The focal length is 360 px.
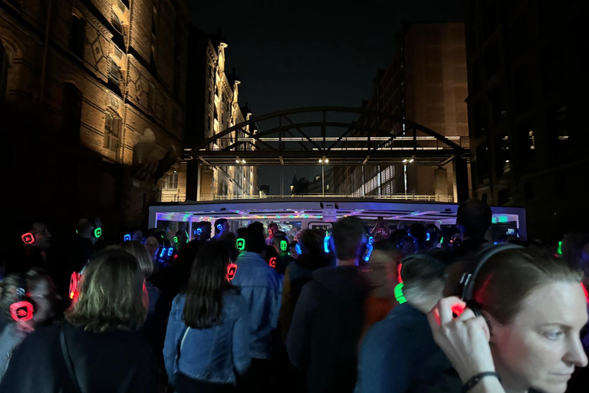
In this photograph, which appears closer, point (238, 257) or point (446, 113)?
point (238, 257)

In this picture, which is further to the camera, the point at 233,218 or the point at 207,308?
the point at 233,218

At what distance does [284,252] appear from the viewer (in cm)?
695

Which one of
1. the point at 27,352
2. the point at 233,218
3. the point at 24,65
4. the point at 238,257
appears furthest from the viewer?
the point at 233,218

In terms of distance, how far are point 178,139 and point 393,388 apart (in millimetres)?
29195

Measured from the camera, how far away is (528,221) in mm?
21016

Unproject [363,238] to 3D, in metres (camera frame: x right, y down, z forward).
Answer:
(0.59, 0.36, 3.07)

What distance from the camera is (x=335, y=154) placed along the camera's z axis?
2575cm

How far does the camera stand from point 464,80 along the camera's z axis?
1496 inches

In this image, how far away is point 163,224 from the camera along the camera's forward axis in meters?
18.5

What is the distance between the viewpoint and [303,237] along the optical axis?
434 cm

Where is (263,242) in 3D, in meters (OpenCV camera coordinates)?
(-0.37, 0.55, 4.29)

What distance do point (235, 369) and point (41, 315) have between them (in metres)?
1.58

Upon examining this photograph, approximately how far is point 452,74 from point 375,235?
35701 mm

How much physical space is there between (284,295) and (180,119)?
27.6m

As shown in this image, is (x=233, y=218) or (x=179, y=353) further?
(x=233, y=218)

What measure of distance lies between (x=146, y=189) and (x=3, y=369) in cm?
2123

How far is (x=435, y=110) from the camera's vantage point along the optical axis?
37969mm

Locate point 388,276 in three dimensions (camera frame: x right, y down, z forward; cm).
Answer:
(70, 60, 268)

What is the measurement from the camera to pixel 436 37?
3856cm

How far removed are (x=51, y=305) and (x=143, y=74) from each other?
2242cm

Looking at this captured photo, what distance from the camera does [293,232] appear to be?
63.3ft

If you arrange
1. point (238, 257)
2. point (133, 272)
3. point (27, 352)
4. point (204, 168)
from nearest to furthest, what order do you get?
point (27, 352)
point (133, 272)
point (238, 257)
point (204, 168)
